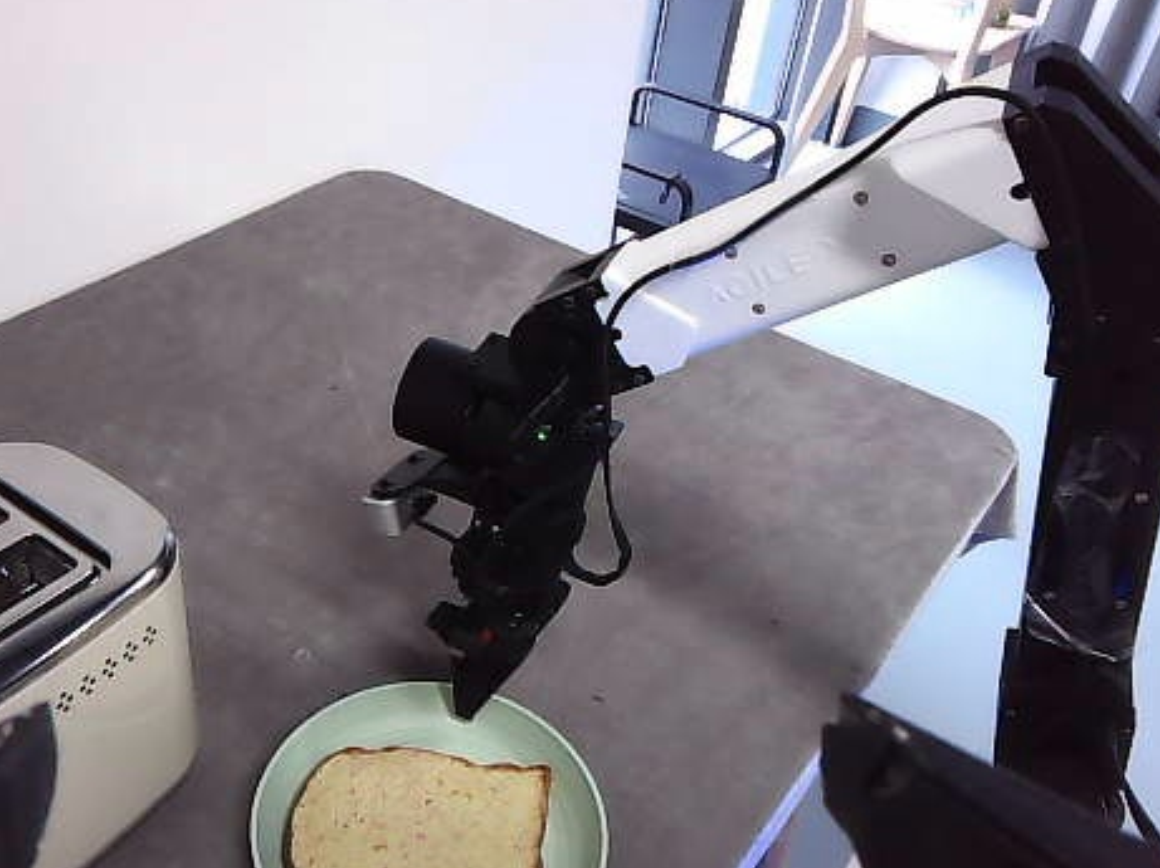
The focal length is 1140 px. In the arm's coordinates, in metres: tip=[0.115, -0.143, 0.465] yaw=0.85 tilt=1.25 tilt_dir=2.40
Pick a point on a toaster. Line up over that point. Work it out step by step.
Toaster: pixel (51, 607)
Going straight down, the gripper lands: below the image
Gap right in the image ≈ -0.168 m
Gap up in the image ≈ 0.296 m
Image right, in the arm's axes = (cos(yaw), sin(yaw)) = (cos(0.85), sin(0.85)) = (0.660, 0.751)
Image up, in the arm's axes = (-sin(yaw), cos(yaw)) = (-0.751, 0.660)
Move = gap right · image right + gap up · image up = -0.168 · (0.660, 0.751) + 0.296 · (-0.751, 0.660) = (-0.333, 0.069) m
Target = tip + move = (0.115, -0.143) + (-0.333, 0.069) = (-0.218, -0.074) m
Length of the move = √((-0.333)² + 0.069²) = 0.340 m
Lined up already (within 0.02 m)? 0.340 ≥ 0.02, so no
